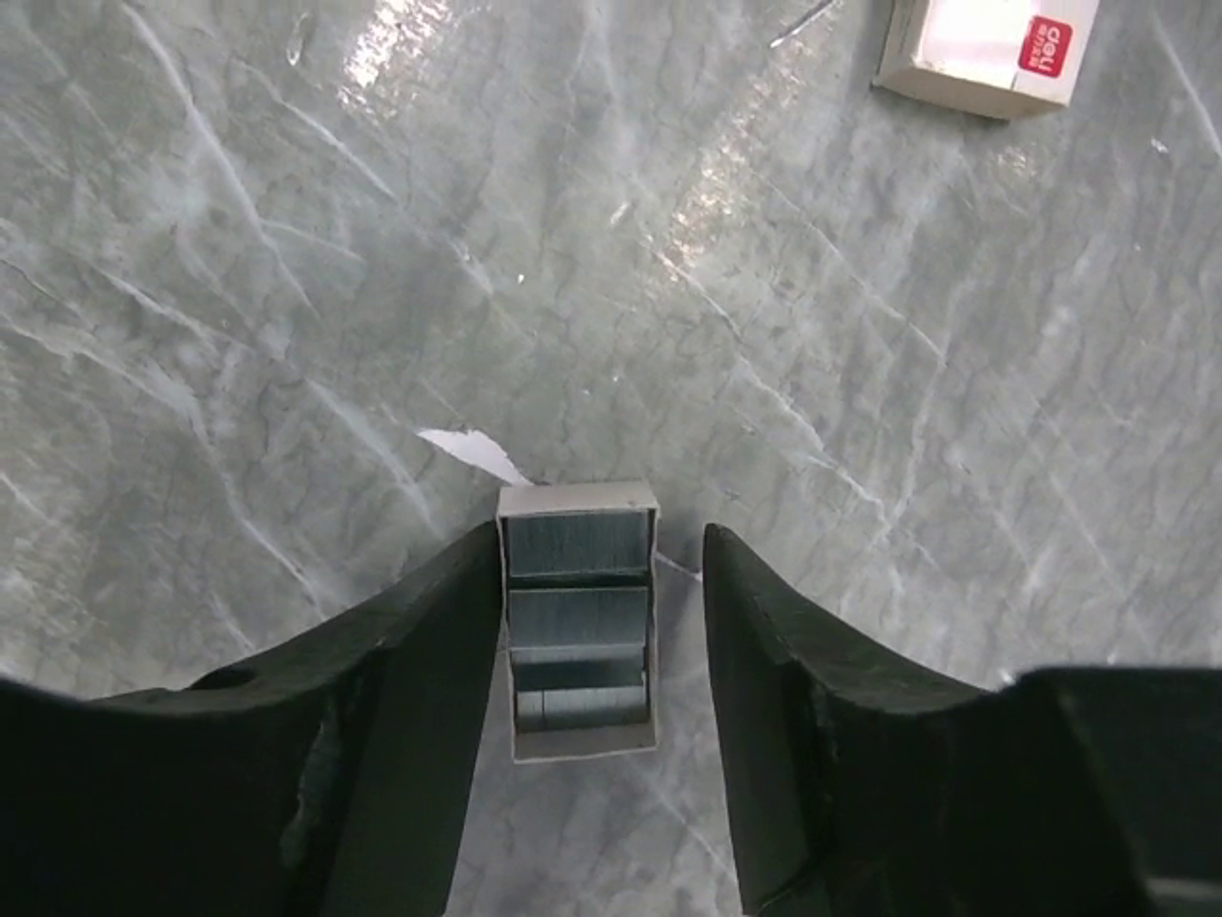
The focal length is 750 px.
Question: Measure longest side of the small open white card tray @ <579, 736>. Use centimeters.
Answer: 5.5 centimeters

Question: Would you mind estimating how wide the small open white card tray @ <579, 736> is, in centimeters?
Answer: 2.9 centimeters

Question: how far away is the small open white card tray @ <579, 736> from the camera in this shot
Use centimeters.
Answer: 15.2 centimeters

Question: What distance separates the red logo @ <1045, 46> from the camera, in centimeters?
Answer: 12.7 centimeters

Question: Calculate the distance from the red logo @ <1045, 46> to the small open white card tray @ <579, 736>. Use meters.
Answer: 0.152 meters

